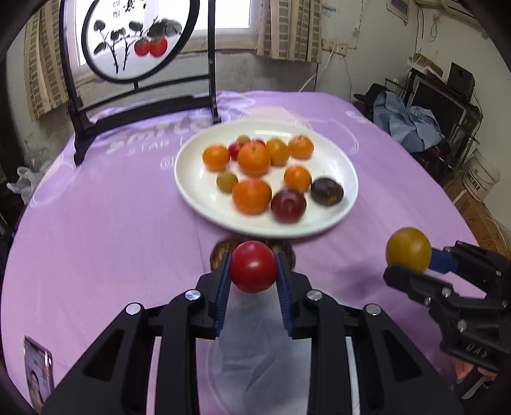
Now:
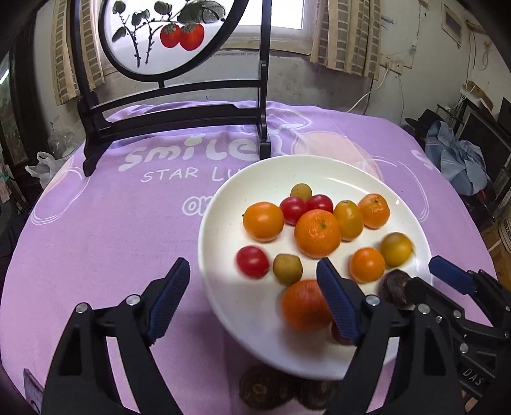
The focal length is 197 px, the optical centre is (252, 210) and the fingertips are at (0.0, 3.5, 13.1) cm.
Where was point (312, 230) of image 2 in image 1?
[246, 154]
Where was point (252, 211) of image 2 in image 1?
[207, 150]
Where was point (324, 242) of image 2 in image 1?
[256, 160]
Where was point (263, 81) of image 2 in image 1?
[212, 74]
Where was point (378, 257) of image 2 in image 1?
[304, 170]
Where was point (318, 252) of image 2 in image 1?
[253, 167]
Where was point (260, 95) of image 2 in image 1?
[210, 85]
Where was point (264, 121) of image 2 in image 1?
[215, 103]
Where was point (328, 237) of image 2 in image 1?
[258, 157]
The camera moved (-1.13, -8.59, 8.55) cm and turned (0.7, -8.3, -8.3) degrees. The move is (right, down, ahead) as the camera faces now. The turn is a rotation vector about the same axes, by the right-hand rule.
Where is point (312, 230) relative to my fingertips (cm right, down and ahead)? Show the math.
Same point in image 1: (246, 154)
Lens distortion: small
Without the rotation = (246, 154) rotated by (-0.7, 8.3, 8.3) degrees = (283, 158)
Parallax in y = 158 − 230 = -72 px
Pixels from centre = 158 − 210 = -52 px
Depth = (focal length × move down − pixels from centre × move ahead) ÷ parallax = (197 × (-8.59) − (-52) × 8.55) ÷ (-72) = (-1692.23 − (-444.6)) ÷ (-72) = -1247.63 ÷ (-72) = 17.3 cm
Right of the camera ≈ 5.4 cm
Down from the camera ≈ 1.8 cm
From the fingertips = (right, down, depth) − fingertips = (5.4, 1.8, 17.3) − (0.0, 3.5, 13.1) = (5.4, -1.7, 4.2) cm
If I closed now, would that point be between the fingertips? no
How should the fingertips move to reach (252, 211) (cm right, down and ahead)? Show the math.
Same point in image 1: (207, 150)
Lens distortion: too large to triangulate
Estimated depth ≈ 17.8 cm
Right of the camera = (x − centre x) × depth ÷ focal length = (252 − 252) × 17.8 ÷ 197 = 0.0 cm
Down from the camera = (y − centre y) × depth ÷ focal length = (211 − 210) × 17.8 ÷ 197 = 0.1 cm
From the fingertips = (right, down, depth) − fingertips = (0.0, 0.1, 17.8) − (0.0, 3.5, 13.1) = (0.0, -3.4, 4.7) cm
If I closed now, would that point be between the fingertips? no
